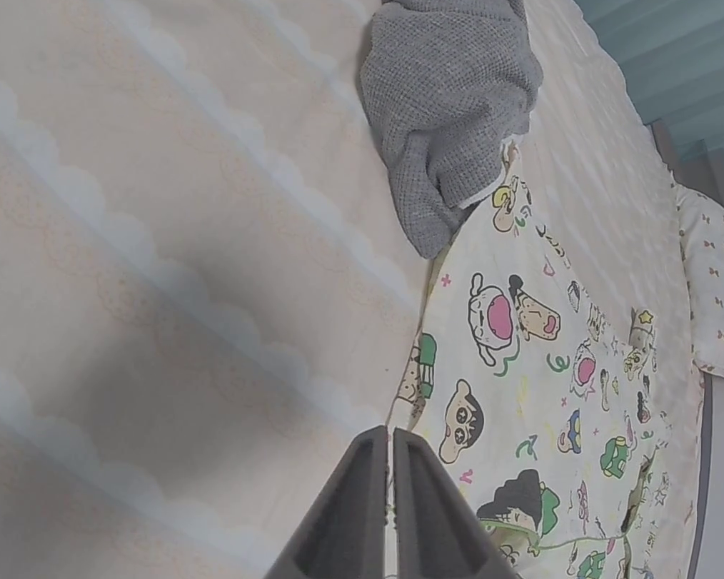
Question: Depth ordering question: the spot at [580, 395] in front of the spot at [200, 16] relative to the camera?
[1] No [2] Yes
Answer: [1] No

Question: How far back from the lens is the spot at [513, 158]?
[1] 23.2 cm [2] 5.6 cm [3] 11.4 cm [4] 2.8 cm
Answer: [1] 23.2 cm

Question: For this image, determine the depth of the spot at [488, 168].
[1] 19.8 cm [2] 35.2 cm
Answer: [1] 19.8 cm

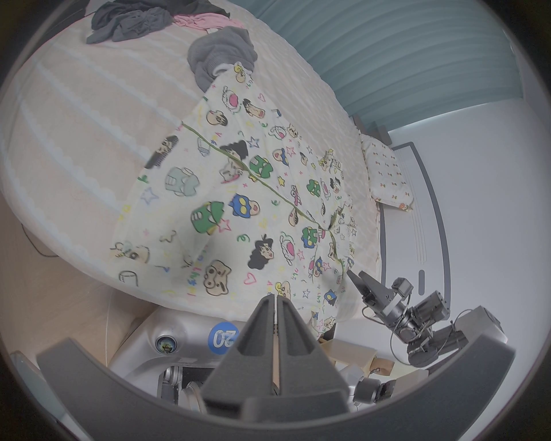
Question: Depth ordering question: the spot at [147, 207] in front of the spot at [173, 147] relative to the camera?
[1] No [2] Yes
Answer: [2] Yes

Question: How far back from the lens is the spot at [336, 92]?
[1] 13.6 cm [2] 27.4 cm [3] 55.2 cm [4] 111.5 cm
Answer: [4] 111.5 cm

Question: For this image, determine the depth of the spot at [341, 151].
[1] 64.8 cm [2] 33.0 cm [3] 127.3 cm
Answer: [1] 64.8 cm

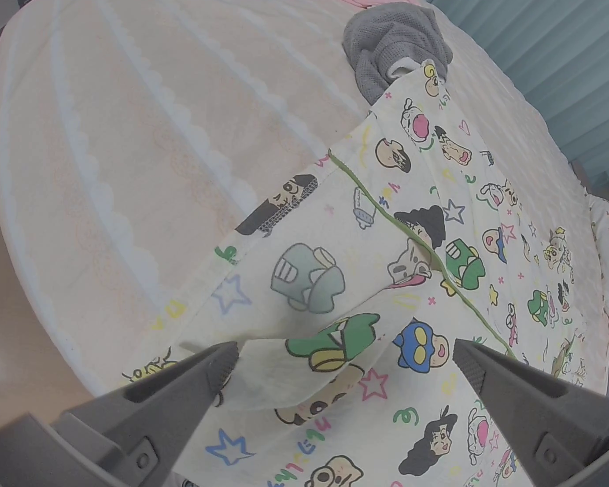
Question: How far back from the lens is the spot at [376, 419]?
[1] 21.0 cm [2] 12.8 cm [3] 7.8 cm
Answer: [2] 12.8 cm

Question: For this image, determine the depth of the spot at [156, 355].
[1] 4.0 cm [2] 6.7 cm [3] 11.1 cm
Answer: [3] 11.1 cm

